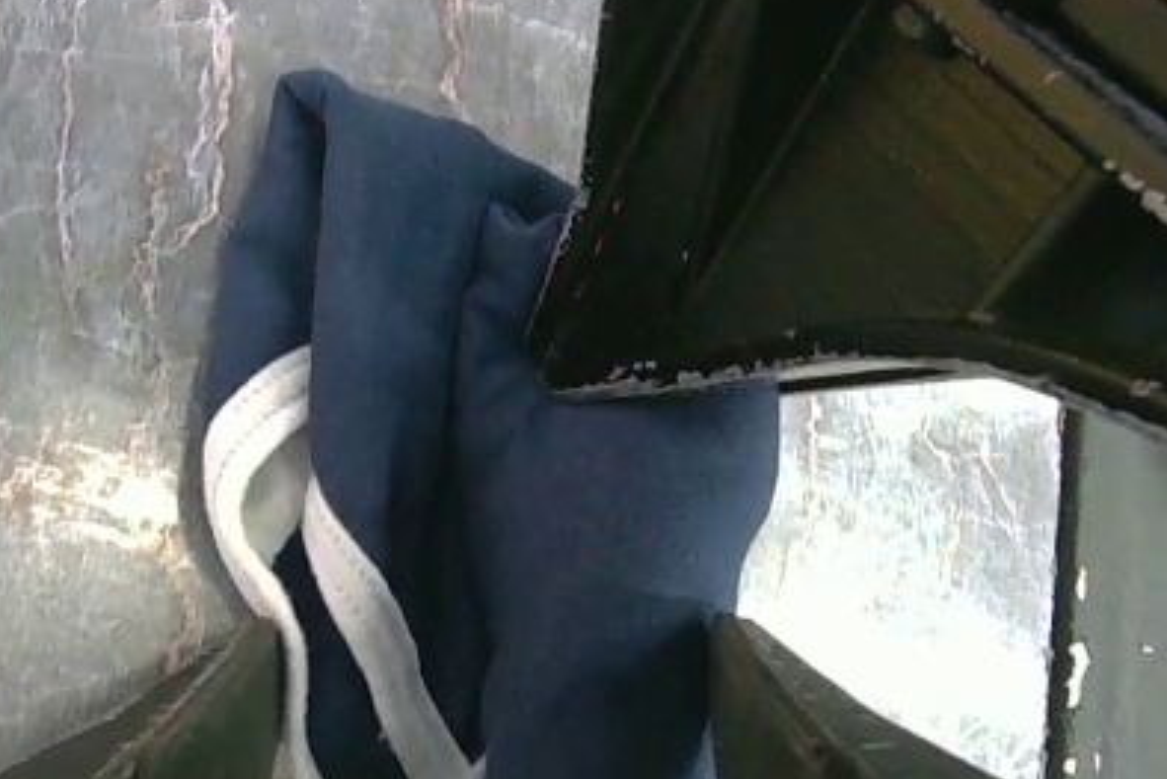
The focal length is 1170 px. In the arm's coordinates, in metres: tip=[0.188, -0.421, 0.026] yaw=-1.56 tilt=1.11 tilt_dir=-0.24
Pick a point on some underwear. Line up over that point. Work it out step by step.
Underwear: at (561, 534)
Spot straight below the gripper: (489, 651)
Error right in the image ≈ 0.006 m
Error up in the image ≈ 0.014 m
Image right, in the arm's axes = (cos(yaw), sin(yaw)) = (cos(-1.56), sin(-1.56)) = (0.011, -1.000)
Image up, in the arm's axes = (-sin(yaw), cos(yaw)) = (1.000, 0.011)
Move = error right × image right + error up × image up = 0.006 × (0.011, -1.000) + 0.014 × (1.000, 0.011) = (0.014, -0.006) m
Goal = tip + move = (0.188, -0.421) + (0.014, -0.006) = (0.202, -0.427) m
Distance to move = √(0.014² + (-0.006)²) = 0.015 m
Lined up already (within 0.02 m)? 0.015 < 0.02, so yes
